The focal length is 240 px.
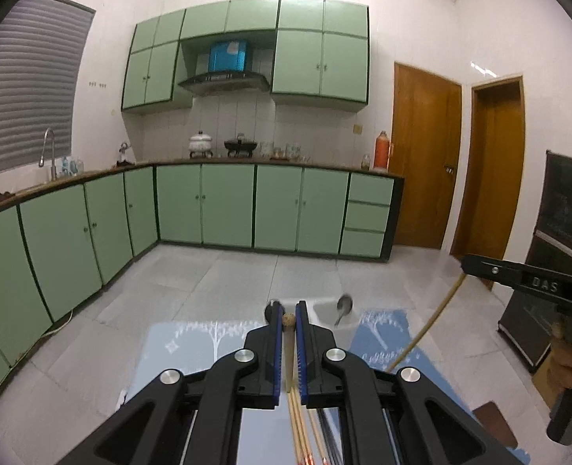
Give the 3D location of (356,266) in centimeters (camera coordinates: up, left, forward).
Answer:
(-28.2, -59.1, 194.5)

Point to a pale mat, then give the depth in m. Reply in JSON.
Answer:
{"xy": [194, 344], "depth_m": 0.408}

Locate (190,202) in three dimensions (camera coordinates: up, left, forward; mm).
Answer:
(265, 813, 1948)

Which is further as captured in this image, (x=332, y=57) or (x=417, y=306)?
(x=332, y=57)

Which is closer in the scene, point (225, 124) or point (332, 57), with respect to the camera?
point (332, 57)

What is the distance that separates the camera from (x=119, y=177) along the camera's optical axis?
55.09 inches

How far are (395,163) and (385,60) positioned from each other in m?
1.140

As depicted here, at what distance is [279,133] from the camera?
222.4 cm

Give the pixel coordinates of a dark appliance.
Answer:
(556, 254)

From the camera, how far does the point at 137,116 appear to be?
208.0cm

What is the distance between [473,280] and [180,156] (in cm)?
322.7

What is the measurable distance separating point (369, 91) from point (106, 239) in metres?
2.595

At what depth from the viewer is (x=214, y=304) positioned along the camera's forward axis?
1345mm

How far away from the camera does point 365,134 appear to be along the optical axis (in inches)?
85.38

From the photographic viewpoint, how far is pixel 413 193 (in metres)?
2.323

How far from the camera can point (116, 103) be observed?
1699 mm

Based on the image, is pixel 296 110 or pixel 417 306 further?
pixel 296 110

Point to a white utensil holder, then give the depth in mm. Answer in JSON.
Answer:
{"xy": [328, 313], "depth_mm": 384}

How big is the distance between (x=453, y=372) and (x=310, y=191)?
5.155 feet

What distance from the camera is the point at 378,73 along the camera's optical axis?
1.936 meters

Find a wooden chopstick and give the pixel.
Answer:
(289, 356)
